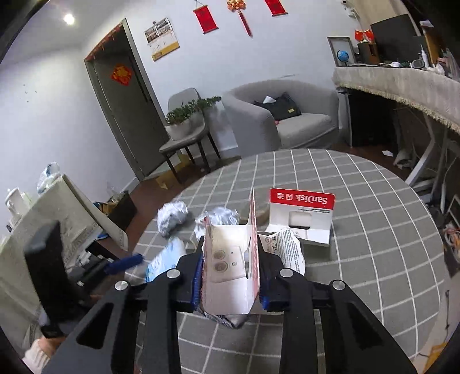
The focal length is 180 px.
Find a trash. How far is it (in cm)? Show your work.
Pixel: (173, 215)
Edges: (157, 226), (185, 204)
Size in the image = √((185 - 157)² + (226 - 204)²) = 36 px
Actual size ≈ 5.9 cm
Distance from the camera = focal length × actual size / size in the image = 180 × 5.9 / 36 = 29.5 cm
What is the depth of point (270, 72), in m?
1.238
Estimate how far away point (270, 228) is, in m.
0.203
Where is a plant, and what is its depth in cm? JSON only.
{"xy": [182, 113], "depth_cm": 124.8}
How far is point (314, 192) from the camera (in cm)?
16.6
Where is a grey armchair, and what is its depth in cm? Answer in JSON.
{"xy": [315, 129], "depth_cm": 94.3}
